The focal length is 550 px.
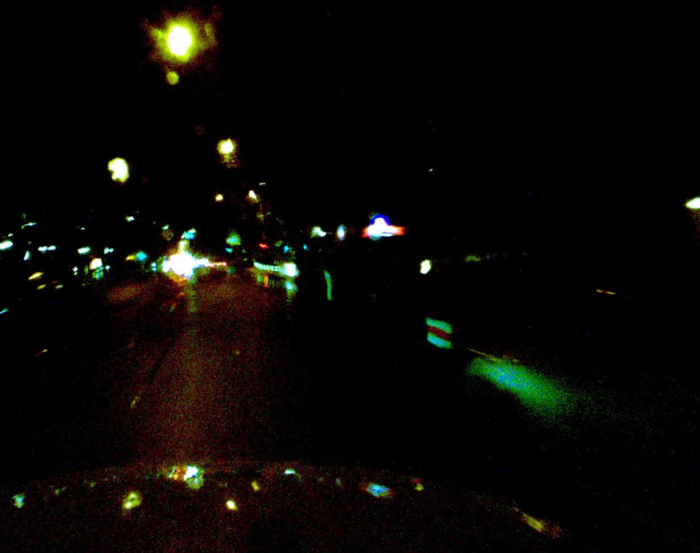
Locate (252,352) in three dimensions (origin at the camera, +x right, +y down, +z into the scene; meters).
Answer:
(-1.48, 1.18, 8.49)

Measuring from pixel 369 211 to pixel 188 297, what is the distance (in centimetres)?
1665

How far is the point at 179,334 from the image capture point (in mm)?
10320

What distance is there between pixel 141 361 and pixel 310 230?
35.4m

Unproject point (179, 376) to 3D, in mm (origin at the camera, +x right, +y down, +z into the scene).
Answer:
(-2125, 1267, 6766)

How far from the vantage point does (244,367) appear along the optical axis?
7322 millimetres

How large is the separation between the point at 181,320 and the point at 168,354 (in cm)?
460

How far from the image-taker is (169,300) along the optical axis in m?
18.5

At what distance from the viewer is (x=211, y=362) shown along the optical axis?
25.1 feet

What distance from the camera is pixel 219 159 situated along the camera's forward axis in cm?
4504

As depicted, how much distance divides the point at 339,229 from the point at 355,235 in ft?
23.4

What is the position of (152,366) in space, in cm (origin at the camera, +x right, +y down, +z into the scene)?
(-260, 122, 707)

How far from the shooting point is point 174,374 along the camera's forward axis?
6.98 m

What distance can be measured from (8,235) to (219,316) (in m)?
52.0

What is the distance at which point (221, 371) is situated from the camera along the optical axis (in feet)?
23.3

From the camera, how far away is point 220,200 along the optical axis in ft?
174

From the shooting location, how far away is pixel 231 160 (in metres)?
39.7
